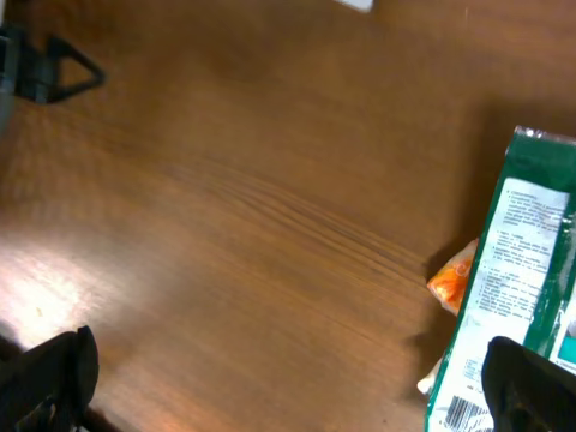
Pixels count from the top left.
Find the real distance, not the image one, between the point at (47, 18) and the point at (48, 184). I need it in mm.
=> I'd say 278 mm.
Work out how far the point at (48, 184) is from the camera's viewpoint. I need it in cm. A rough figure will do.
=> Close to 56 cm.
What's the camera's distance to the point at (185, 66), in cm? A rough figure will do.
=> It's about 53 cm away.
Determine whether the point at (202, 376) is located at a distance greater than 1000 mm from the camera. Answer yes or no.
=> No
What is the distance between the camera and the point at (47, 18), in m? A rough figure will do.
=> The camera is 0.61 m from the point at (47, 18).
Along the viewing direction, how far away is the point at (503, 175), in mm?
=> Its depth is about 347 mm.
